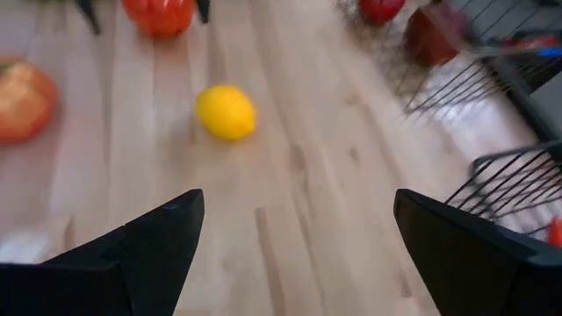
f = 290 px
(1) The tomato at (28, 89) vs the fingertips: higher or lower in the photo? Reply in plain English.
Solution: The tomato at (28, 89) is higher in the photo.
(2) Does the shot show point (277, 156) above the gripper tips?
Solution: Yes.
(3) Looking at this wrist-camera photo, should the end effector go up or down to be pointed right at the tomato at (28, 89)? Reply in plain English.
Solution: That's a move up.
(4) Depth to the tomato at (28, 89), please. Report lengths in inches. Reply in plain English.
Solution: The tomato at (28, 89) sits about 9.8 inches away.
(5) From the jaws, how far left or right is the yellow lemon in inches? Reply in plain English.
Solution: It comes to 2.6 inches to the left.
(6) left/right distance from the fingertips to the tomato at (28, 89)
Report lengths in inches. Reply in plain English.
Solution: 9.1 inches to the left or so.
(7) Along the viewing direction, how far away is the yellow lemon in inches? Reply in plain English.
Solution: Depth: 11.1 inches.
